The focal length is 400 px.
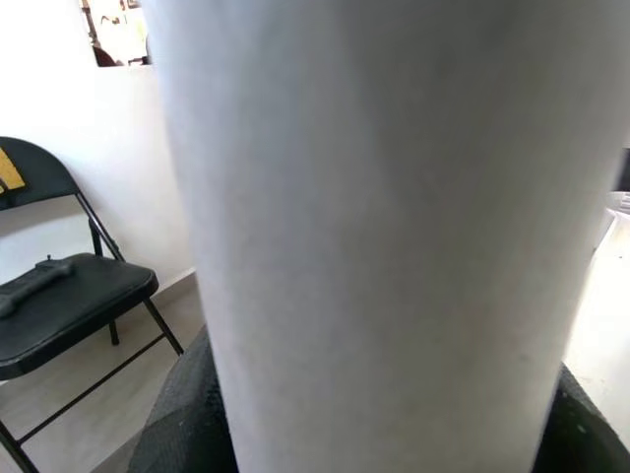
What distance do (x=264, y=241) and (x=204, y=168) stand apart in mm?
13

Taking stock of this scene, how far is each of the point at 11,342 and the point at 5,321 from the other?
7.7cm

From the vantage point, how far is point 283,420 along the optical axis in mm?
60

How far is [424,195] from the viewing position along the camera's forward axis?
46mm

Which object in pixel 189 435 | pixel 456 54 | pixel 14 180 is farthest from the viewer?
pixel 14 180

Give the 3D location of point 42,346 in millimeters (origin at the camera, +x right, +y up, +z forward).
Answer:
(-506, -211, 736)

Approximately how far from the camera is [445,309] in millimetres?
51

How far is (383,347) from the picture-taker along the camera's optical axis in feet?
0.174

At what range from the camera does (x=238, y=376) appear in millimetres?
61

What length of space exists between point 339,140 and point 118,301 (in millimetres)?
912

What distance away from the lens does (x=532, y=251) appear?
0.161 ft

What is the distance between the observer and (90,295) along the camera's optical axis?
0.856 meters

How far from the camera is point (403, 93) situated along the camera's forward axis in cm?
4.3

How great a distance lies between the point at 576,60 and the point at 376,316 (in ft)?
0.120

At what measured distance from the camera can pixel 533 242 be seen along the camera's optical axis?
49 millimetres

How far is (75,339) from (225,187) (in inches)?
34.87

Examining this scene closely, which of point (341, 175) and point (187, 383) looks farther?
point (187, 383)

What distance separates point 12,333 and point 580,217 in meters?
0.958

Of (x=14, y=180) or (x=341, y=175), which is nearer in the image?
(x=341, y=175)

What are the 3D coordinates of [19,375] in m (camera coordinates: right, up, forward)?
(-0.534, -0.259, 0.716)

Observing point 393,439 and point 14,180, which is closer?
point 393,439

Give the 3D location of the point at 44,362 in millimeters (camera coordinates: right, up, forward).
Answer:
(-507, -243, 742)

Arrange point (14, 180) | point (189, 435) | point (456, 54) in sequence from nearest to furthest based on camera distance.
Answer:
point (456, 54), point (189, 435), point (14, 180)
